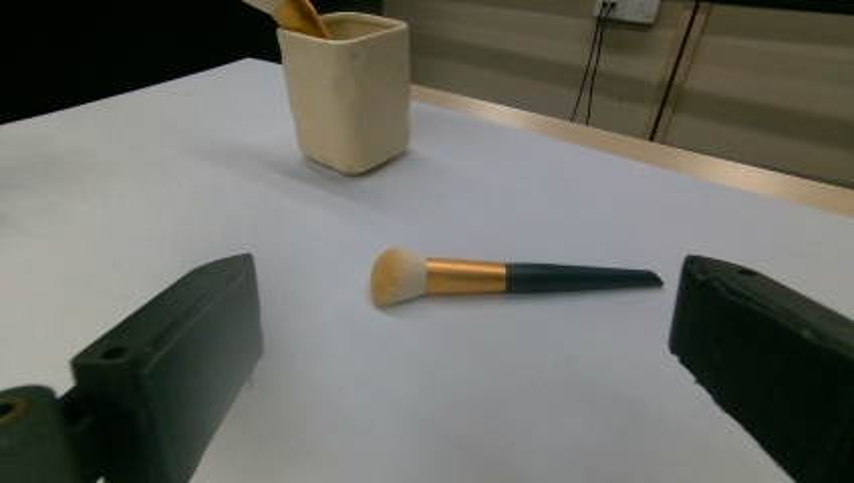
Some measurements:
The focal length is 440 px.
Planning a pinch grasp on the gold ferrule located at 458,276: how wide is it in m?
Answer: I'd say 0.019 m.
How far does the gold ferrule located at 458,276 extend at its longest in m?
Answer: Best guess, 0.044 m.
Tell me the distance from the viewpoint to the gold ferrule located at 458,276. Use m.
Answer: That's 0.250 m.
I'd like the distance from the camera to the brush located at 407,276. Use m.
Answer: Looks like 0.243 m.
Estimate the distance between the camera and the cup. Use m.
Answer: The depth is 0.307 m.
